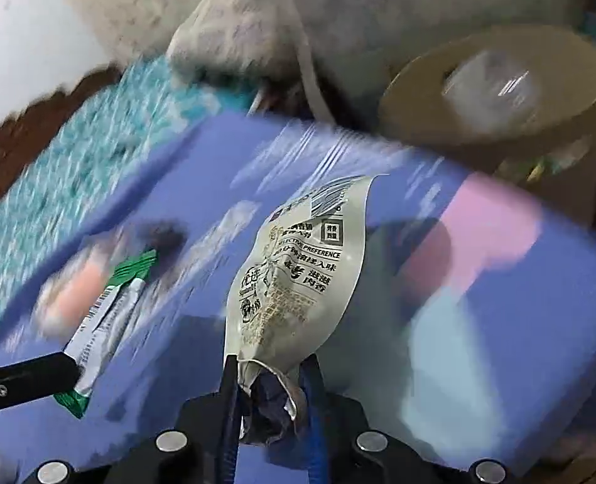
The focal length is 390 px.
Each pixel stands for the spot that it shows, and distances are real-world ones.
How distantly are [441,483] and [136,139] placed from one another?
47.38 inches

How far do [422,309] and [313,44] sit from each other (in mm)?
515

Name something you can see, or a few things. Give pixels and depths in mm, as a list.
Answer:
- green wrapper (110, 314): 199 mm
- tan round bin (503, 88): 244 mm

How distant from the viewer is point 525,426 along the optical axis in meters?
0.097

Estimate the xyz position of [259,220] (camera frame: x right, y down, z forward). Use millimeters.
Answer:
(-28, -16, 276)

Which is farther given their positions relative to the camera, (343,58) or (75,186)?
(75,186)

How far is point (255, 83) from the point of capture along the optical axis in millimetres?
768

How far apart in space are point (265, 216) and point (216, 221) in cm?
6.3

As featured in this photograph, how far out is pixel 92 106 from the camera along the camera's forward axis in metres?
1.916

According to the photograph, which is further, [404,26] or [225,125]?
[225,125]

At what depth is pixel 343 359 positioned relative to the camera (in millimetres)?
154

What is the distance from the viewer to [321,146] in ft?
0.971

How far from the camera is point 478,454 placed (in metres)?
0.099

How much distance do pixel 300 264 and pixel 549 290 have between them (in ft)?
0.312

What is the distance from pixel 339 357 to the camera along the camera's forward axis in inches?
6.11

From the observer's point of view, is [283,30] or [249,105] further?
[249,105]

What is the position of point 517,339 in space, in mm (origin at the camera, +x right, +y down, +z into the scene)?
(78, 32, 118)

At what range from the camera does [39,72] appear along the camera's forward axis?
183.7cm
